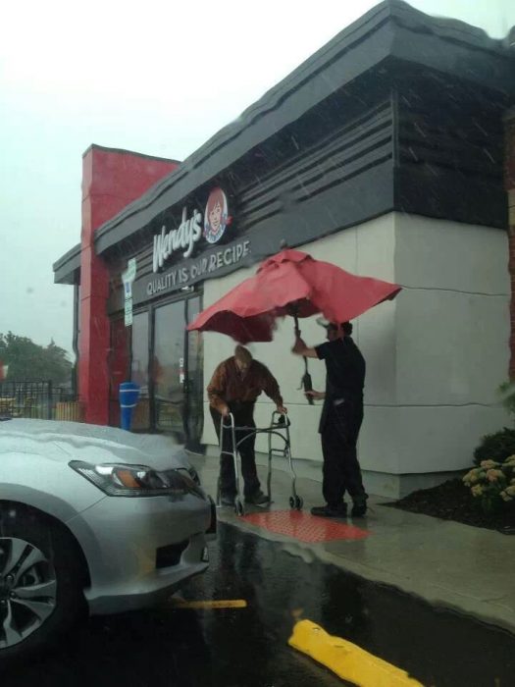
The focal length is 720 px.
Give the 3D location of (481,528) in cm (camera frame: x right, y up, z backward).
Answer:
(196, -162, -634)

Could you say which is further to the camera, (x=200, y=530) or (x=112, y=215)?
(x=112, y=215)

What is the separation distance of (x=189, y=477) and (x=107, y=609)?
962mm

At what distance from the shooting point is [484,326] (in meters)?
8.10

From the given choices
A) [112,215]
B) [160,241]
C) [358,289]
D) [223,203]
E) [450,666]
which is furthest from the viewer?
[112,215]

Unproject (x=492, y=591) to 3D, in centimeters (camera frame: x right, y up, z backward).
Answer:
(150, -158, -462)

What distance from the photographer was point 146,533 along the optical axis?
12.1ft

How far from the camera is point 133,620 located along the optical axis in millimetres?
4203

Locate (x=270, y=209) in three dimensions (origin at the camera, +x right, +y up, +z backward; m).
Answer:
(0.18, 1.89, -10.19)

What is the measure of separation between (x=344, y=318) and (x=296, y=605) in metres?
2.91

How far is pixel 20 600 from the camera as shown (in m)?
3.51

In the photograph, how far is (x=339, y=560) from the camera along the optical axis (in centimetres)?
543

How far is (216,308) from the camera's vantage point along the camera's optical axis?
723 cm

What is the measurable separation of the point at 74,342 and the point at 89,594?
58.3 feet

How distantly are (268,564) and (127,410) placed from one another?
363 inches

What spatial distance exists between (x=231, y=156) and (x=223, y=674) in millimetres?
8341

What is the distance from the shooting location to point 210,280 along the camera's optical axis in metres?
11.9

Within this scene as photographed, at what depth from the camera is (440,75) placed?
7.65 metres

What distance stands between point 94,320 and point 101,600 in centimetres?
1413

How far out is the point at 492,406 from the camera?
26.6ft

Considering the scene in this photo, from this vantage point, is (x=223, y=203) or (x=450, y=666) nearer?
(x=450, y=666)

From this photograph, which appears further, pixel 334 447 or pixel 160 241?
pixel 160 241

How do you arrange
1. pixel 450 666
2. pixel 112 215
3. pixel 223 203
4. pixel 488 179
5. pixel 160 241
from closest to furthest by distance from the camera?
pixel 450 666, pixel 488 179, pixel 223 203, pixel 160 241, pixel 112 215
